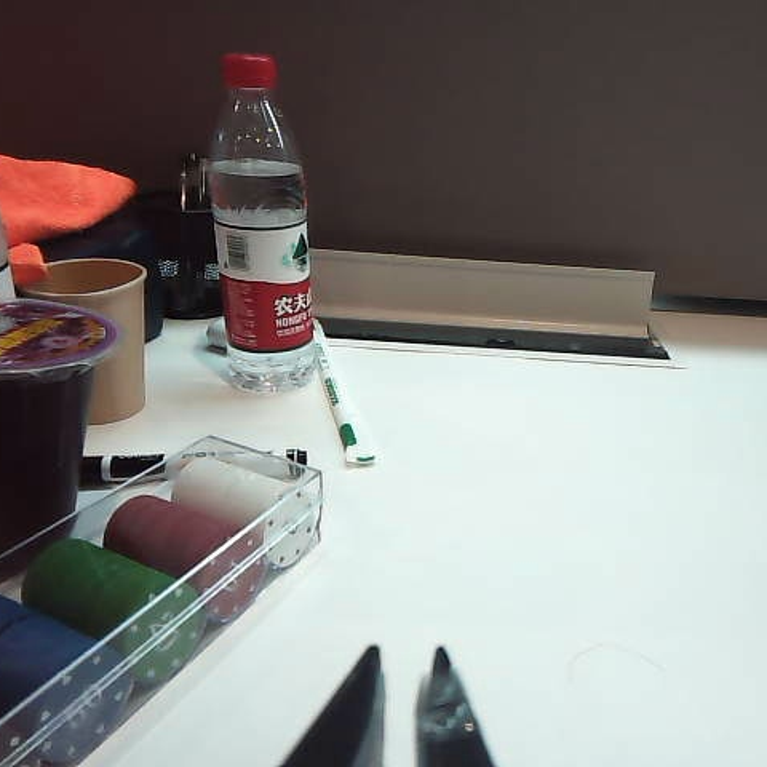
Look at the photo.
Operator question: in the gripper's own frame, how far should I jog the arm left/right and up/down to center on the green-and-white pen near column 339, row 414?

Left: 8.9 centimeters / down: 18.2 centimeters

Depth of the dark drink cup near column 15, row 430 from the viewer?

30.7 centimeters

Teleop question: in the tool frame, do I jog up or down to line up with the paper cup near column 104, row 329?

Down

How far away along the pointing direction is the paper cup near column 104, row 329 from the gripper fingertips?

24.3 centimeters

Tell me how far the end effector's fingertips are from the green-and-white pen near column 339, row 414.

41.8 centimeters

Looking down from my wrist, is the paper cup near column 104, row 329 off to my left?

Yes

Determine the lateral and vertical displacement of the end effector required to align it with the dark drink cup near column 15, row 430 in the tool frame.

Left: 18.6 centimeters / down: 8.6 centimeters

